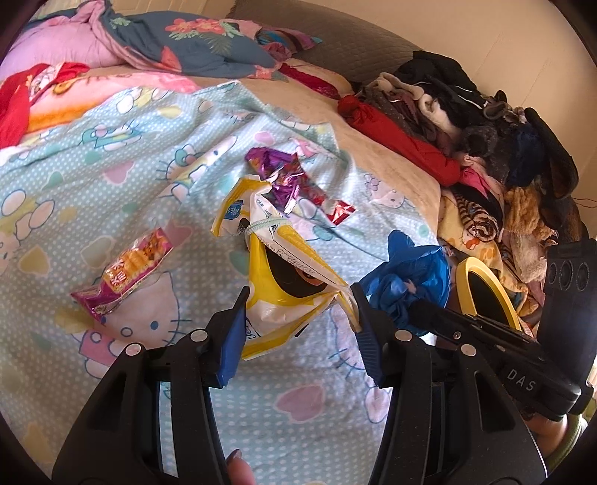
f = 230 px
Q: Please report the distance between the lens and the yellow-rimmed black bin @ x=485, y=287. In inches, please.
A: 14.2
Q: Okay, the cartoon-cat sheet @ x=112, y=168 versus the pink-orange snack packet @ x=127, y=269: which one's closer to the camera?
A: pink-orange snack packet
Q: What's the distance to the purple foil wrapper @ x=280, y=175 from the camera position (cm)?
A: 24.7
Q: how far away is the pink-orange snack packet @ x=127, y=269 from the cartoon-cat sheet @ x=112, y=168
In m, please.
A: 0.133
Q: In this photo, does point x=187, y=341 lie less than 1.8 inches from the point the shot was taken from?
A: No
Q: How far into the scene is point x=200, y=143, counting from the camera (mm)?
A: 242
